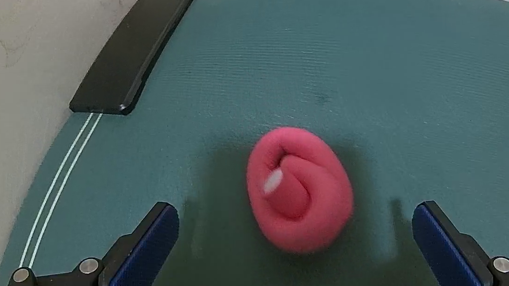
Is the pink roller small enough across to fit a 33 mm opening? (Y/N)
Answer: N
